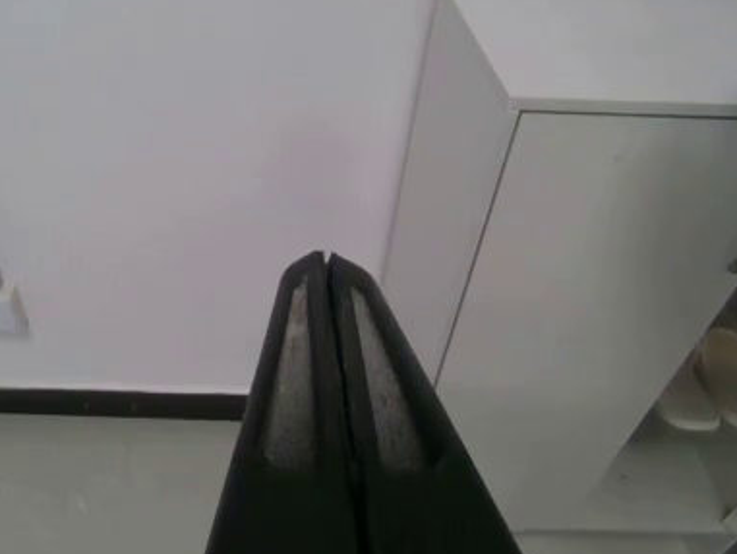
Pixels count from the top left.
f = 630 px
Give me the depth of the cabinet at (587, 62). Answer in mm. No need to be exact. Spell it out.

Four hundred eighty-eight millimetres.

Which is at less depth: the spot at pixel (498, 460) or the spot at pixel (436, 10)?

The spot at pixel (436, 10).

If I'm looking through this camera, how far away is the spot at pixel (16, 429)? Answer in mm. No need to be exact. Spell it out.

One thousand five millimetres.

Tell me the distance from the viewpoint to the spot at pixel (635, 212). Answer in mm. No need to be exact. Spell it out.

Five hundred nineteen millimetres.

